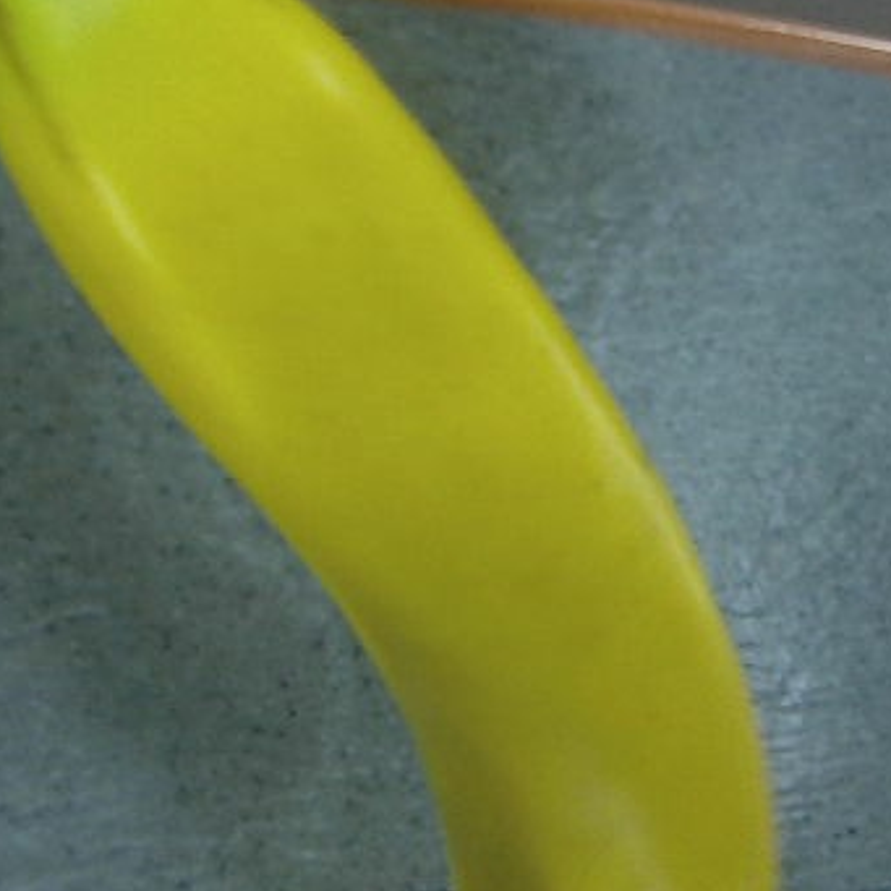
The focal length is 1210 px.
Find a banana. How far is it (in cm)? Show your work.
Pixel: (254, 218)
Edges: (224, 464), (530, 277)
Span in pixels = √((530 − 224)² + (464 − 277)²) = 359 px
Physical span ≈ 3.7 cm
Distance from the camera = focal length × physical span ÷ span in pixels = 1210 × 3.7 ÷ 359 = 12.5 cm
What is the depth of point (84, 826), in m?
0.147
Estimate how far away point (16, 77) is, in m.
0.119
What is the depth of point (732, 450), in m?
0.165
